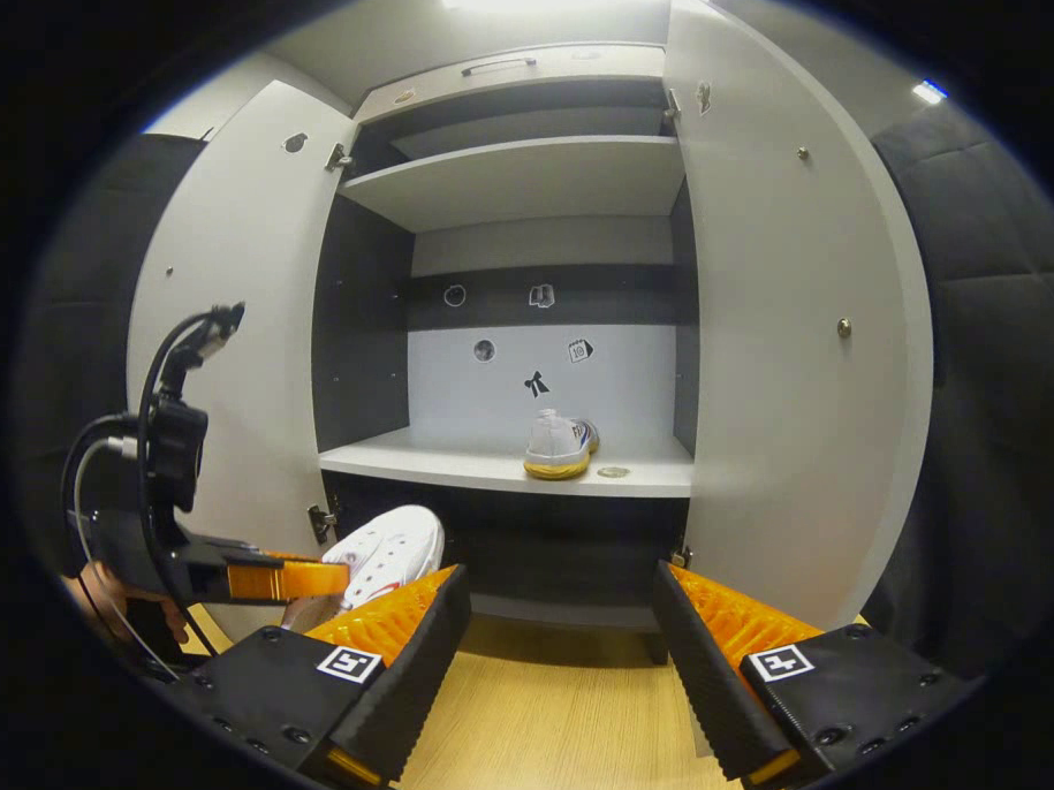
**Give your best guess for how wide the shoe at x=563, y=445 is.**
6.3 cm

**So how far away from us is the shoe at x=563, y=445 in this picture?**
36.1 cm

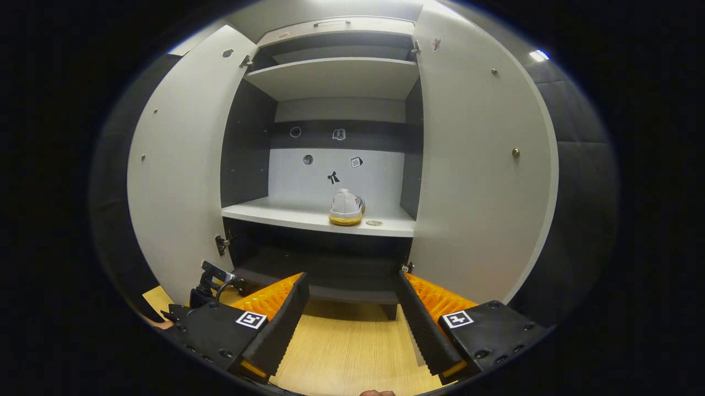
**So how far away from us is the shoe in this picture?**
33.5 cm

